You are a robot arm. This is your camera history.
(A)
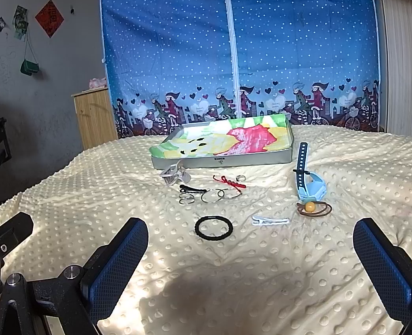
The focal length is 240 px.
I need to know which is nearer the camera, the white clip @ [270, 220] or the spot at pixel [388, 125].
The white clip @ [270, 220].
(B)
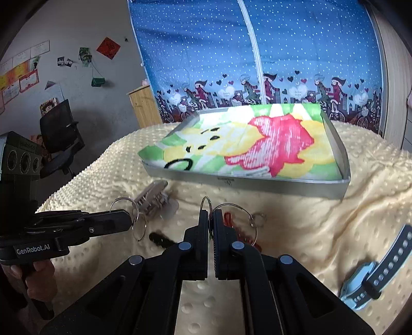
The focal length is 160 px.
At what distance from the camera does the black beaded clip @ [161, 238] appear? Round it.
18 centimetres.
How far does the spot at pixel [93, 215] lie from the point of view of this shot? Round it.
11 centimetres.
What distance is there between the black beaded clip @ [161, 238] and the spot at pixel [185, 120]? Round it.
33 centimetres.
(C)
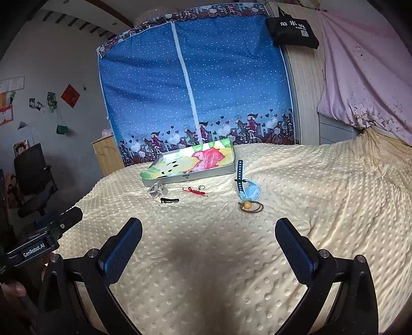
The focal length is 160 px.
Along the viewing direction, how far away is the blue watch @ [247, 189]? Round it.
41 centimetres.
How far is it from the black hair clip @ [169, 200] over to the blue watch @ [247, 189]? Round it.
22 centimetres.
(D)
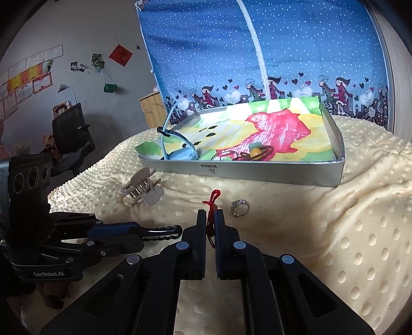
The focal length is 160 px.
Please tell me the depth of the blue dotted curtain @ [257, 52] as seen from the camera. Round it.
59 centimetres.
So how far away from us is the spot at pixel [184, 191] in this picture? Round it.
21 centimetres.
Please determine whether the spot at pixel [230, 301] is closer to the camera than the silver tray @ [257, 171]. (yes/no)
Yes.
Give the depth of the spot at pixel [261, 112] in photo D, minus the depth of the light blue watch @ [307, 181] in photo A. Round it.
-7 centimetres.
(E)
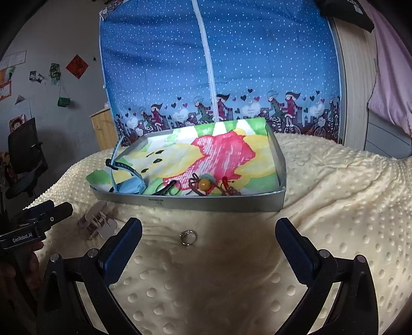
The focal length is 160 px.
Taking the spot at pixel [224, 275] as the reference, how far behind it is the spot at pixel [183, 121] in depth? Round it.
72 centimetres.
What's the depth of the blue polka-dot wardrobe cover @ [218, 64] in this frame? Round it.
66 centimetres.
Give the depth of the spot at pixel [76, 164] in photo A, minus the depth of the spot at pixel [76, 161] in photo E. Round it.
-91 centimetres.
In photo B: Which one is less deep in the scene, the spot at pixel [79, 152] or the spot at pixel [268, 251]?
The spot at pixel [268, 251].
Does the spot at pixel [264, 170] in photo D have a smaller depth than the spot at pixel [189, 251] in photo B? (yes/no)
No.
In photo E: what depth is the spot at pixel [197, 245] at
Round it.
17 centimetres.
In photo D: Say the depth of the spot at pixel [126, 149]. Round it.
45 centimetres.
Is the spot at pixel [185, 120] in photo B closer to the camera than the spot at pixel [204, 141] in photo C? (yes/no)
Yes.
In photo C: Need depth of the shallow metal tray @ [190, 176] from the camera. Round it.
53 centimetres.
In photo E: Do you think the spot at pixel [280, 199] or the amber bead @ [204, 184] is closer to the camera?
The spot at pixel [280, 199].
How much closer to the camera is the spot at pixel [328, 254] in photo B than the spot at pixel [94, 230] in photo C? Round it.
24 centimetres.
